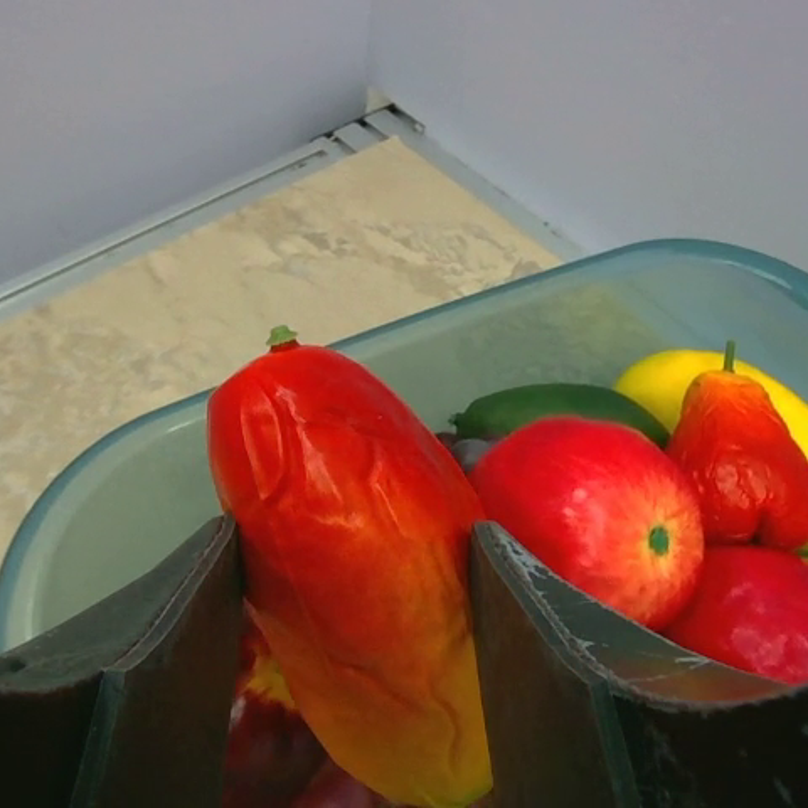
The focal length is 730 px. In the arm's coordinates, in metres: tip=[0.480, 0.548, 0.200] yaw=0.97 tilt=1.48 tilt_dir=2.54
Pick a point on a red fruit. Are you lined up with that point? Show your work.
Red fruit: at (586, 495)
Where the gripper would land if lowered vertically: (361, 543)
Gap right in the image ~ 0.070 m
Gap up in the image ~ 0.046 m
Image right, in the arm's axes = (cos(yaw), sin(yaw)) = (cos(0.97), sin(0.97)) = (0.565, 0.825)
Image up, in the arm's axes = (-sin(yaw), cos(yaw)) = (-0.825, 0.565)
Move = gap right * image right + gap up * image up = 0.070 * (0.565, 0.825) + 0.046 * (-0.825, 0.565) = (0.002, 0.084) m
New position = tip + move = (0.480, 0.548) + (0.002, 0.084) = (0.482, 0.632) m
Length of the move = sqrt(0.002**2 + 0.084**2) = 0.084 m
Lined up (within 0.02 m)? 0.084 >= 0.02, so no
